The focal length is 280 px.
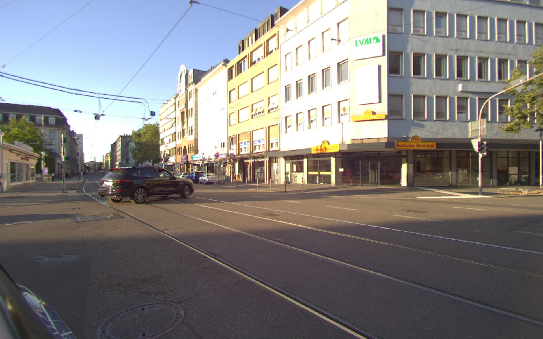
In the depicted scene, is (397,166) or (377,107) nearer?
(377,107)

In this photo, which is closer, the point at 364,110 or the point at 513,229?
the point at 513,229

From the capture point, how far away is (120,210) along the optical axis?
11388mm

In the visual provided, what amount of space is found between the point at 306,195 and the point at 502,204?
963cm

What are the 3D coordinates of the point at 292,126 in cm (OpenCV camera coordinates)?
(246, -399, 2736)

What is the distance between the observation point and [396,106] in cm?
2069

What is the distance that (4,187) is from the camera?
23.0 meters

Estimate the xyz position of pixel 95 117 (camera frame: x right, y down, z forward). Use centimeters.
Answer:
(-1331, -382, 2186)

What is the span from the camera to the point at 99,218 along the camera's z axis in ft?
29.9

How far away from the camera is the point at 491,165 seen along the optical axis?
853 inches

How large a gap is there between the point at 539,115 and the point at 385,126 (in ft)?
30.4

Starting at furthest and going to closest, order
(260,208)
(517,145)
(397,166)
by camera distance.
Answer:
(397,166) > (517,145) > (260,208)

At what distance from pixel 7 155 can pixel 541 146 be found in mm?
44192

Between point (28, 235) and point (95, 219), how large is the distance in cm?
210

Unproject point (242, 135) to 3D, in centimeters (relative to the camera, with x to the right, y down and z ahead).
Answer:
(-324, -417, 3696)

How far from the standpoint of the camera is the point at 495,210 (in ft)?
33.2

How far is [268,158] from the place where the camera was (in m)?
31.5

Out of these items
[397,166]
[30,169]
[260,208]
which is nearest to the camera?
[260,208]

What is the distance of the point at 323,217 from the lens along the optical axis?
8.95 metres

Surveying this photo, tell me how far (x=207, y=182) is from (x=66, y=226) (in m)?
26.2

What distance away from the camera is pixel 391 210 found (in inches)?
404

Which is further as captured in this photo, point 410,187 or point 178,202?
point 410,187

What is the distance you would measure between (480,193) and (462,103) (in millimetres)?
7944
